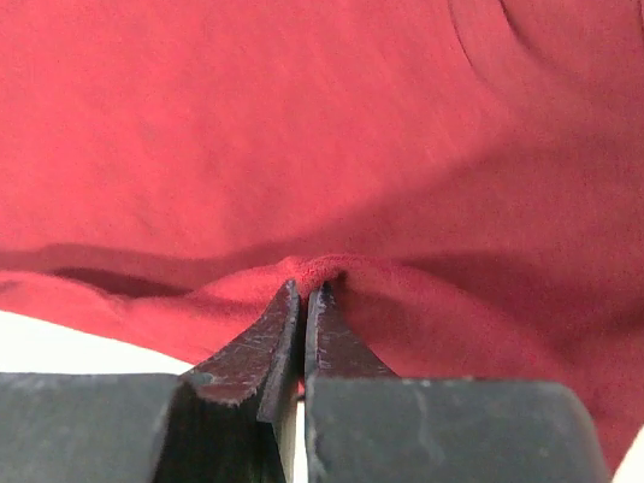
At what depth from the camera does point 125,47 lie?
26.0cm

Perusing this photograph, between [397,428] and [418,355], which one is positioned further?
[418,355]

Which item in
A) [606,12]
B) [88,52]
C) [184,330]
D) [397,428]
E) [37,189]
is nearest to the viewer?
[397,428]

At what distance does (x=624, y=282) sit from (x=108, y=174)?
10.60 inches

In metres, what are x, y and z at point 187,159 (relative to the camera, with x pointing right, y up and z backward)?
(-0.074, 0.045, -0.257)

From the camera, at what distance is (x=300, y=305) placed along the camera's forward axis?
0.122 m

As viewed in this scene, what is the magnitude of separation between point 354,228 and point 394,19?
93mm

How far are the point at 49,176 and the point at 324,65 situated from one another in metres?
0.197

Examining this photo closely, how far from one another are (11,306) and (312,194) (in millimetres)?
211

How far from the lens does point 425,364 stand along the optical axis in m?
0.177

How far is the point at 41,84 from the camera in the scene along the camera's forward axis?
293 mm

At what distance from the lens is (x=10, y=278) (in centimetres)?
28.7

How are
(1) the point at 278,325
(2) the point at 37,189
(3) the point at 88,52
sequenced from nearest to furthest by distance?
1. (1) the point at 278,325
2. (3) the point at 88,52
3. (2) the point at 37,189

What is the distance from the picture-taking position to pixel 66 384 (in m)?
0.034

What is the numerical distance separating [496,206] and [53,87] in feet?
0.880

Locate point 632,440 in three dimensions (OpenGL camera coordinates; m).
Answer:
(0.121, -0.078, -0.184)

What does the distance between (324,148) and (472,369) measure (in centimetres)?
11.8

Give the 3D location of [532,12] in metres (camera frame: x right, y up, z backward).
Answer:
(0.082, 0.089, -0.180)

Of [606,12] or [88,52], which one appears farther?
[88,52]

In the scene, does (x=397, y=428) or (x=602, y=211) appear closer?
(x=397, y=428)

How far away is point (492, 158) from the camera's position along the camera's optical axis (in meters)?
0.199

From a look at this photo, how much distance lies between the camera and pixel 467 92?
199mm

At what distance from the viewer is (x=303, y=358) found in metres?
0.087
